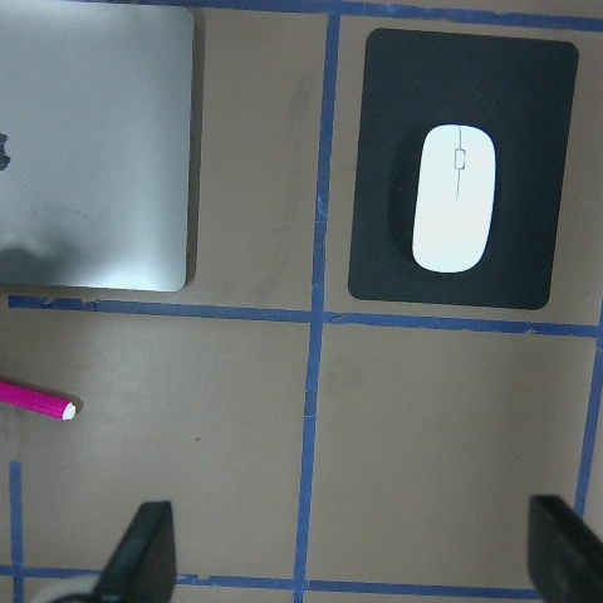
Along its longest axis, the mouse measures 11cm.
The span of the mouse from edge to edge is 6cm.
